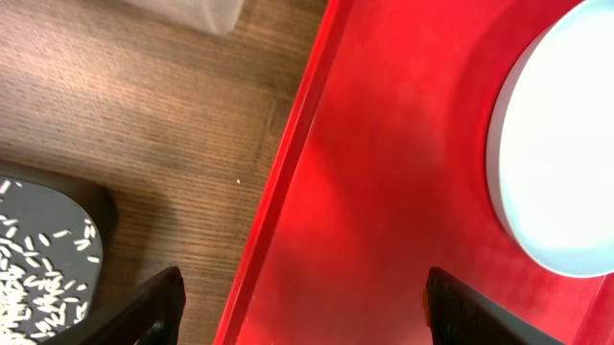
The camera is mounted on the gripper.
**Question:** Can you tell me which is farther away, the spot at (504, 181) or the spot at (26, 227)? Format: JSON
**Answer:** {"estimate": "spot at (504, 181)"}

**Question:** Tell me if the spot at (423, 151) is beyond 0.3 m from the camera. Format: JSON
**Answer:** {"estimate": false}

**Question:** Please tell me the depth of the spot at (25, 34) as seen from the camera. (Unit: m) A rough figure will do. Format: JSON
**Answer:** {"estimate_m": 0.14}

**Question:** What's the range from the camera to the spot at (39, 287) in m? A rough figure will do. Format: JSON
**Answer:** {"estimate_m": 0.15}

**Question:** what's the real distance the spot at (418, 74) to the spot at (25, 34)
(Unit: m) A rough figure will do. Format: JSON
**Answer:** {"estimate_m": 0.20}

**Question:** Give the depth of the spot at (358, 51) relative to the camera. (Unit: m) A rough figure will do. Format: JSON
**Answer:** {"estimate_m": 0.17}

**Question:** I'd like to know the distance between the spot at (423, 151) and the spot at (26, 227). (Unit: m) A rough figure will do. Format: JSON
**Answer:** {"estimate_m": 0.21}

